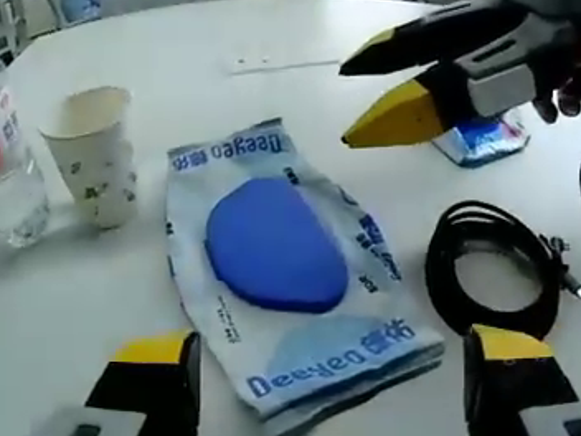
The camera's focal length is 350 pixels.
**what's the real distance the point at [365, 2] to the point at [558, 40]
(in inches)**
Straight line: 39.3 in.

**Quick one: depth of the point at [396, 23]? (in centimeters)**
Roughly 70.6 cm from the viewpoint.

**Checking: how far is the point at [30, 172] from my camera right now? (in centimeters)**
That's 19.4 cm.

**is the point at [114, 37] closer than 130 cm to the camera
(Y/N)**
Y

